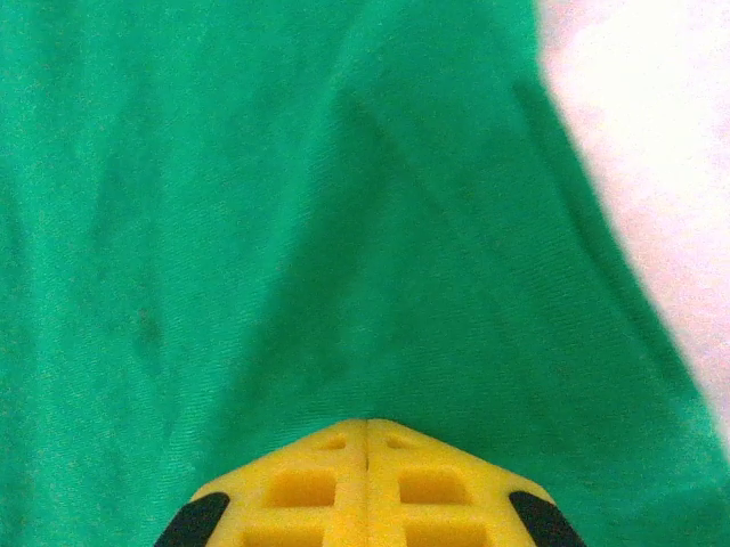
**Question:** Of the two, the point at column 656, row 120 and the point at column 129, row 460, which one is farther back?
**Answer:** the point at column 129, row 460

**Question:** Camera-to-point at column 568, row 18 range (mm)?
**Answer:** roughly 72 mm

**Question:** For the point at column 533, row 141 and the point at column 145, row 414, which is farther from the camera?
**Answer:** the point at column 145, row 414

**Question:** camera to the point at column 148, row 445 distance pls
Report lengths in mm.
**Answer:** roughly 121 mm

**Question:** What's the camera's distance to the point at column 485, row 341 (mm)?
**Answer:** roughly 86 mm

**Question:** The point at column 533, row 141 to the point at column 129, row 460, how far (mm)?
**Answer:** roughly 130 mm

